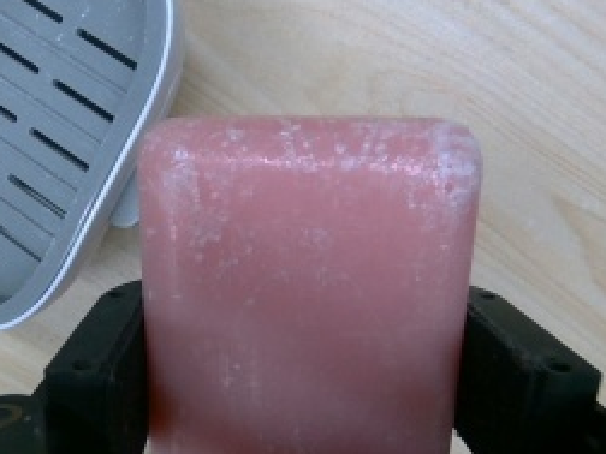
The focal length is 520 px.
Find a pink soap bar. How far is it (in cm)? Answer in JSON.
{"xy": [309, 323], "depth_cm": 7.9}
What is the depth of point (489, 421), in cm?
8.1
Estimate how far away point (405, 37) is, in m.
0.18
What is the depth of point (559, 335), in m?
0.21
